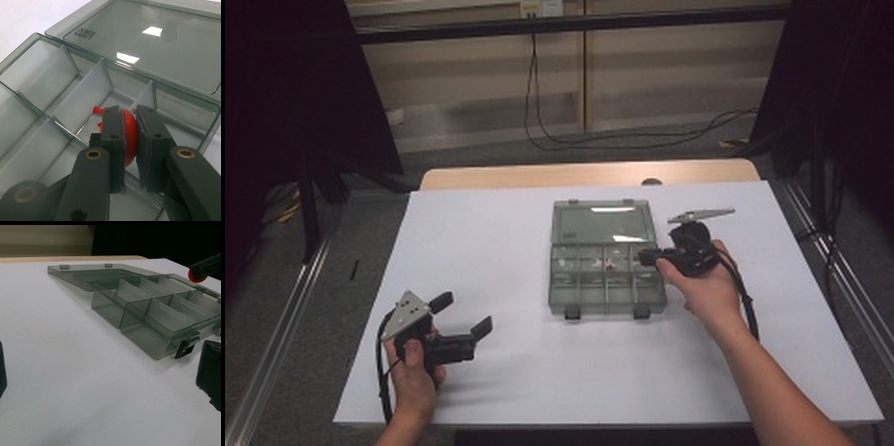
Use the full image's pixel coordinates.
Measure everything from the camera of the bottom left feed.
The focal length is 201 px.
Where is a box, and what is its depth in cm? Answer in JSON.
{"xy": [144, 335], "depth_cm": 22.6}
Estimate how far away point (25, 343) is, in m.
0.21
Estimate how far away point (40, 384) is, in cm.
17.0
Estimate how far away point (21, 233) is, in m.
1.44
